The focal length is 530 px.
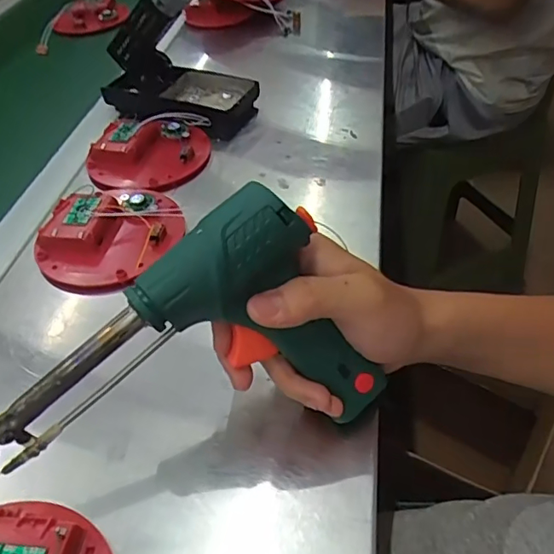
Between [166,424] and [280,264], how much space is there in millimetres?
226

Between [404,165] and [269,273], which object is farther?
[404,165]

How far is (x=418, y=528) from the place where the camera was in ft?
1.235

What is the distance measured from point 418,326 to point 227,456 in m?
0.194

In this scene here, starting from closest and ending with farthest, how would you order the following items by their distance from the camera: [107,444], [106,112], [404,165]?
[107,444] → [106,112] → [404,165]

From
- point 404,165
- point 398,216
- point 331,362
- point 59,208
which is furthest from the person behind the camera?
point 398,216

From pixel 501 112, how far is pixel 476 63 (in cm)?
10.3

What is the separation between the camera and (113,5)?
897 millimetres

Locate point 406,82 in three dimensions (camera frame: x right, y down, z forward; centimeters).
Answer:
(23.8, -36.0, 97.9)

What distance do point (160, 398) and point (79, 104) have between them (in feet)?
2.484

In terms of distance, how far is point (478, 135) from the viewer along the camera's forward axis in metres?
1.021

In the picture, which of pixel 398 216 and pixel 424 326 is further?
pixel 398 216

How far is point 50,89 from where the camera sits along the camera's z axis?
968 millimetres

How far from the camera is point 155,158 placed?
0.524 metres

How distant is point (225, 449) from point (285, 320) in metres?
0.188

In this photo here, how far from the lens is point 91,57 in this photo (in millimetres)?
912

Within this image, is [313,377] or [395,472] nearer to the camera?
[313,377]

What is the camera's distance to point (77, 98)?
0.982 m

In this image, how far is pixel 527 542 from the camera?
35.5 centimetres

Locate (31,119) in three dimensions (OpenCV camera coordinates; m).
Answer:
(-0.467, -0.298, 1.006)

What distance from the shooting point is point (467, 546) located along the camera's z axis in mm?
354

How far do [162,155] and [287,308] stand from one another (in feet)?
1.075

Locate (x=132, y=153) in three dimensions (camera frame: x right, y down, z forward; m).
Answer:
(-0.143, -0.122, 0.523)
